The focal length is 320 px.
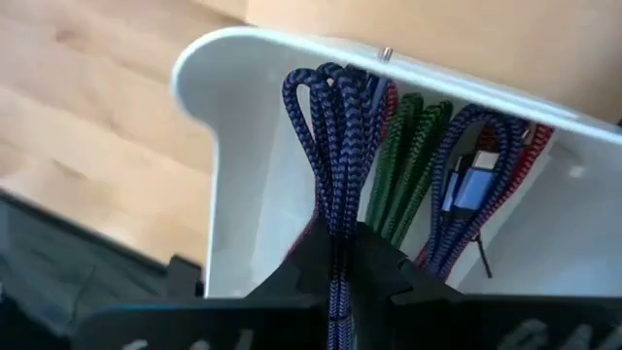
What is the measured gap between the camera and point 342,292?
0.312ft

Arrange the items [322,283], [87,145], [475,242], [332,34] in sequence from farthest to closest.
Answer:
[87,145] > [475,242] > [332,34] > [322,283]

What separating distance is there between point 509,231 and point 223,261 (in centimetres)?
15.0

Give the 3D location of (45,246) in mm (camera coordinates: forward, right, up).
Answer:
(293, -249, -66)

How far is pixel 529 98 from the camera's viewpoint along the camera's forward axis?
12.0 cm

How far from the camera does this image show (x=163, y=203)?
21.9cm

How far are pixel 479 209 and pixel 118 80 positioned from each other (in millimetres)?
201

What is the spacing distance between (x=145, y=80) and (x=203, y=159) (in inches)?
2.14

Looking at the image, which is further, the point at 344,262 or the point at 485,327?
the point at 344,262

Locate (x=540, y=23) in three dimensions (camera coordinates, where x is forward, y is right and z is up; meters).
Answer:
(0.116, 0.086, 0.057)

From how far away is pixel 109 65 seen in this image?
0.18 m

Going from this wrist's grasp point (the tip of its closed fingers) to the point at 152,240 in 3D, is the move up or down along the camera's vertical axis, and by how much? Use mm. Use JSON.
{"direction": "down", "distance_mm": 31}

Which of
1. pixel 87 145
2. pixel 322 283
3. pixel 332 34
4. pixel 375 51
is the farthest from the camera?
pixel 87 145

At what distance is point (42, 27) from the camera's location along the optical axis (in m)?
0.18

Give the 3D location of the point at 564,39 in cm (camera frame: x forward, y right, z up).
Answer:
(11.6, 9.5, 5.1)

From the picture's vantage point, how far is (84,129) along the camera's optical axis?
0.675ft

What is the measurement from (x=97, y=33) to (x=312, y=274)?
0.602 feet

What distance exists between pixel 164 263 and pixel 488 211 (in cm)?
23.2

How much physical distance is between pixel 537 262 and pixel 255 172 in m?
0.16

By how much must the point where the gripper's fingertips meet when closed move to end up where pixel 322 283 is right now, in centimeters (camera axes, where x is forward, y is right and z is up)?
(-4.6, -0.8, -0.3)

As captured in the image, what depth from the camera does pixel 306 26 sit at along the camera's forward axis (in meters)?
0.14

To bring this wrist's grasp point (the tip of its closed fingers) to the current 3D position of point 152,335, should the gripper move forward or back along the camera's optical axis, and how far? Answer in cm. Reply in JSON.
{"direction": "back", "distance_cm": 7.4}

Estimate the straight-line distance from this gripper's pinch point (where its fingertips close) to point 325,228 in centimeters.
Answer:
1.5

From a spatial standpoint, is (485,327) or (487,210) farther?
(487,210)

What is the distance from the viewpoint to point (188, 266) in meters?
0.24

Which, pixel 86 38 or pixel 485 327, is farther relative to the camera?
pixel 86 38

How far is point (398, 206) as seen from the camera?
5.79 inches
